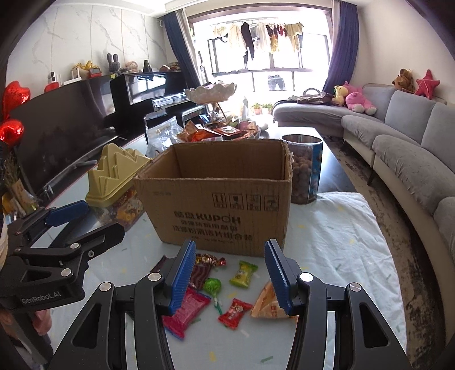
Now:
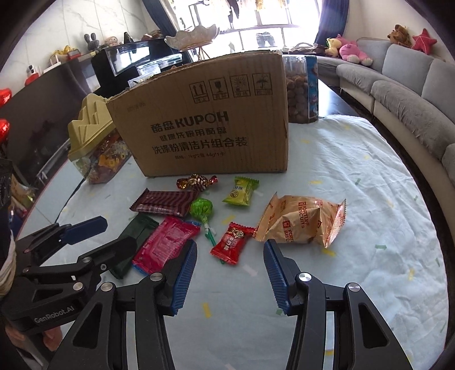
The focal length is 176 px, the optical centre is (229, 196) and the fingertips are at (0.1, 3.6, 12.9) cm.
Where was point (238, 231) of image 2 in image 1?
[239, 306]
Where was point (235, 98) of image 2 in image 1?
[248, 210]
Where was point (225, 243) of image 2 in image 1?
[229, 314]
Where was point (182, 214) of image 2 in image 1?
[196, 286]
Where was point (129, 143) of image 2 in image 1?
[151, 215]
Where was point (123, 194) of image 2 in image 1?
[140, 252]
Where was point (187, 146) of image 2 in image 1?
[203, 232]
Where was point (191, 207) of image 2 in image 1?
[205, 284]
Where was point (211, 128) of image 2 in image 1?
[225, 225]
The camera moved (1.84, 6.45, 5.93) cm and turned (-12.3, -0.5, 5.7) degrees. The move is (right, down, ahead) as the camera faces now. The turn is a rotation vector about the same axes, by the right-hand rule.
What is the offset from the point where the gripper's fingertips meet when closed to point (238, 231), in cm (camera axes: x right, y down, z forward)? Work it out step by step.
Match in image 1: (239, 306)
Lens distortion: too large to triangulate
Depth by eye ≈ 16.6 cm
Right of the camera = (x - centre x) * depth / focal length = (238 - 229) * 16.6 / 176 = 0.8 cm
Down from the camera = (y - centre y) * depth / focal length = (231 - 196) * 16.6 / 176 = 3.3 cm
Offset = (right, down, depth) - fingertips = (0.8, 3.3, 16.6) - (0.1, 3.6, 12.9) = (0.7, -0.3, 3.7) cm
Between the fingers? no
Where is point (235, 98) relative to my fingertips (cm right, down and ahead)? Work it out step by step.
Match in image 1: (248, 210)
Lens distortion: too large to triangulate
Depth by eye ≈ 15.3 cm
Right of the camera ≈ 0.5 cm
Down from the camera ≈ -9.6 cm
Offset = (right, down, depth) - fingertips = (0.5, -9.6, 15.3) - (0.1, 3.6, 12.9) = (0.4, -13.2, 2.4) cm
Between the fingers? no
